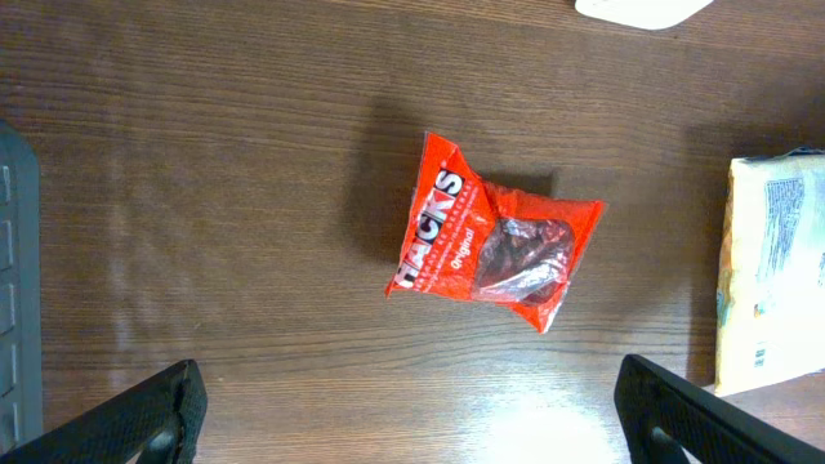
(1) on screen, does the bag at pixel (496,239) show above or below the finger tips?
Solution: above
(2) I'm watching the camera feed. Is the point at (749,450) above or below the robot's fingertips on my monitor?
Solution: below
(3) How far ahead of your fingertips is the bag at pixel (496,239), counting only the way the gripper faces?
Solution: 20.0 centimeters
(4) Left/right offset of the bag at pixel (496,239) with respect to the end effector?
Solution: right: 6.0 centimeters
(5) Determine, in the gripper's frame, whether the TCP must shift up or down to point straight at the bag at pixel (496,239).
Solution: down
